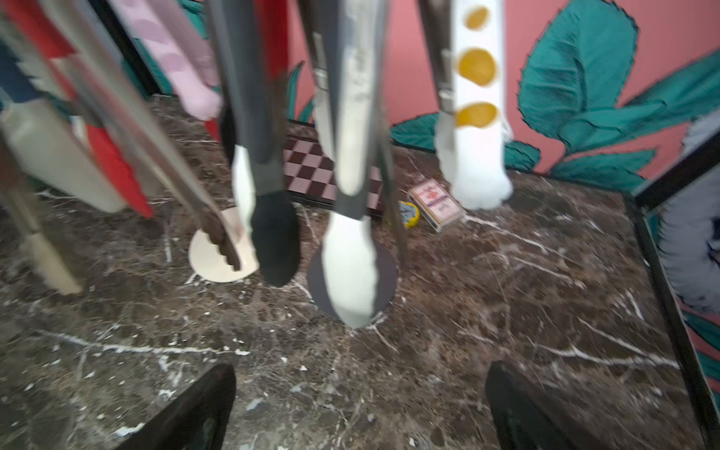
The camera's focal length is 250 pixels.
The small box @ (436, 204), left of the hand or right of it?
right

Distance the end effector must still advance to draw even with the small box @ (436, 204)? Answer in cm. Round it. Leave out the unit.
36

